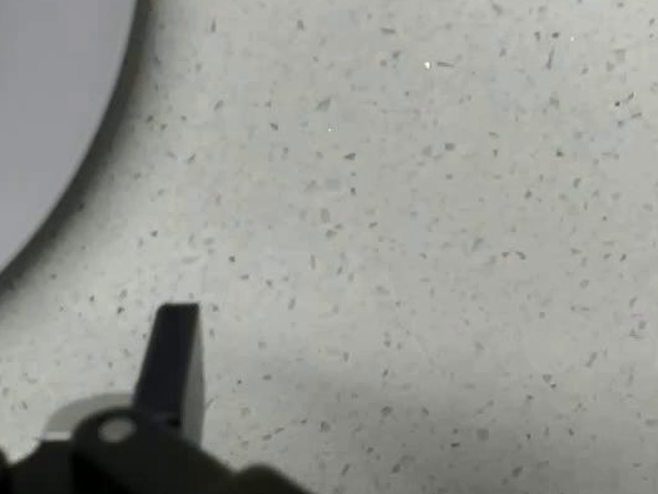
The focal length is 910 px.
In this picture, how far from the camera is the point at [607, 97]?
262 millimetres.

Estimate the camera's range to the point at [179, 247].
258 millimetres.

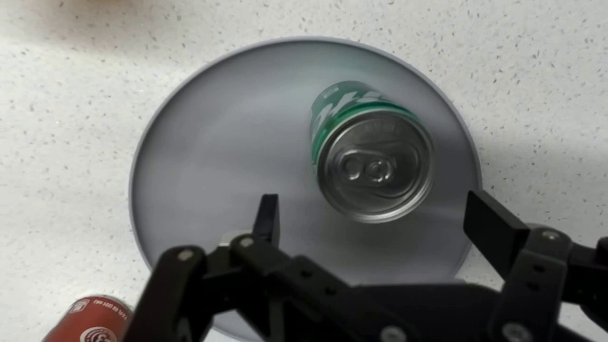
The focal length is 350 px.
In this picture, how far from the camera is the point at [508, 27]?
234 millimetres.

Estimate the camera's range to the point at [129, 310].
310 millimetres.

